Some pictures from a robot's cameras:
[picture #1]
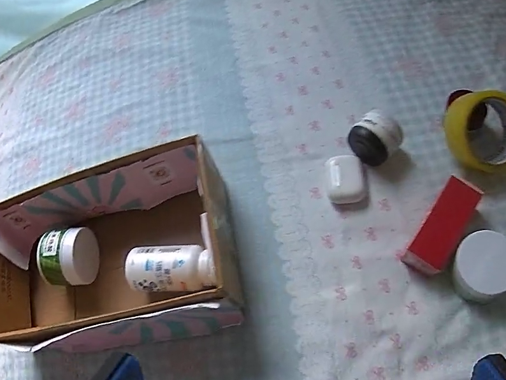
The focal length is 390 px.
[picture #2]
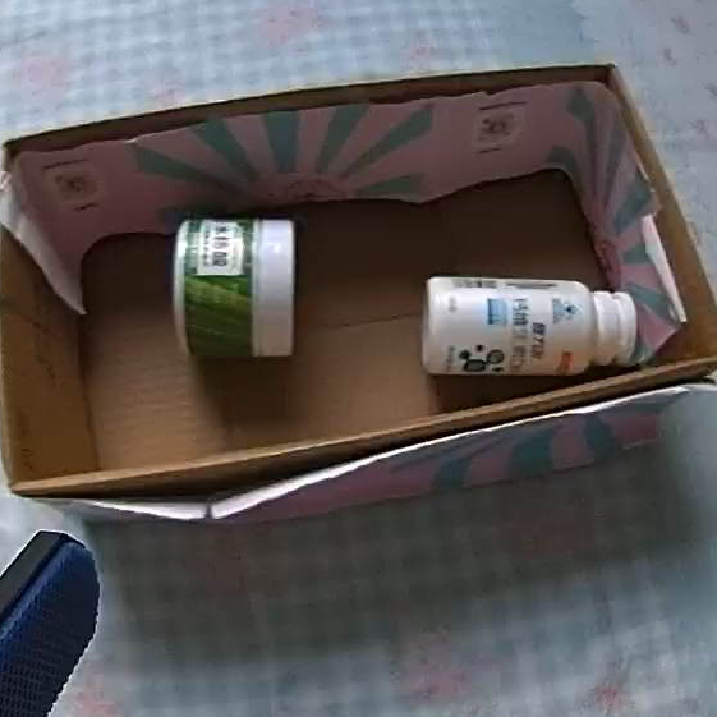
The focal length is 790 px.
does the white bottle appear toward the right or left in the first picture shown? Left.
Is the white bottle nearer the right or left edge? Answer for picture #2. Right.
